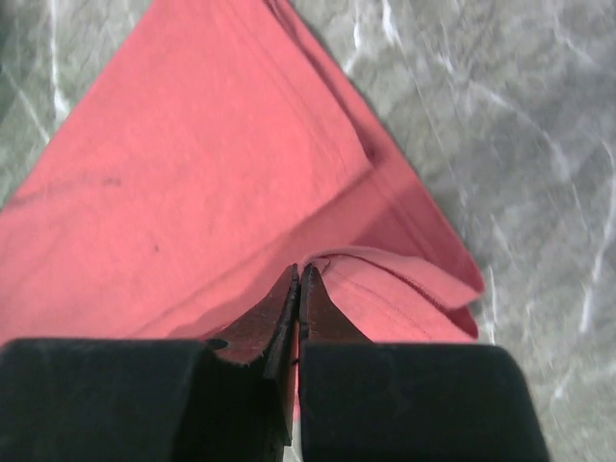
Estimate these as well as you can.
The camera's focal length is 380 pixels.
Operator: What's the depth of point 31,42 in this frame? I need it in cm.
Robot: Approximately 24cm
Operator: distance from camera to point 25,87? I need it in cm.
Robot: Approximately 25cm
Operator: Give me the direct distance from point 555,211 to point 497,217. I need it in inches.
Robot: Approximately 1in
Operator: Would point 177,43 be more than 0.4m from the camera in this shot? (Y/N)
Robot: N
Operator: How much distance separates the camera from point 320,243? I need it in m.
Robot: Approximately 0.22m
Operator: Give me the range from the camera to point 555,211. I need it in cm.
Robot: Approximately 18cm
